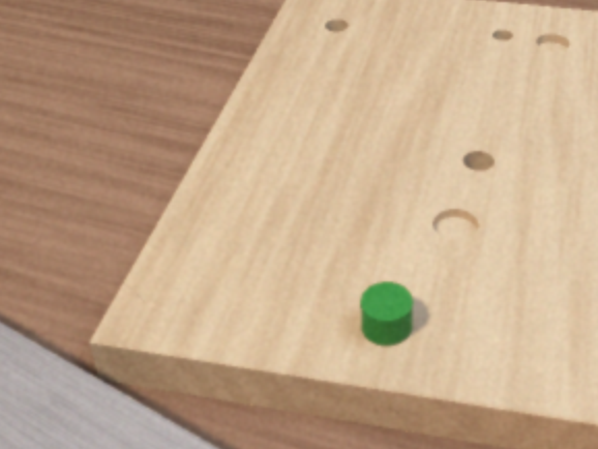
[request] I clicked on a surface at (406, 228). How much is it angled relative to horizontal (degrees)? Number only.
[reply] 0
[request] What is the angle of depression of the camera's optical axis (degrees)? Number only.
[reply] 42
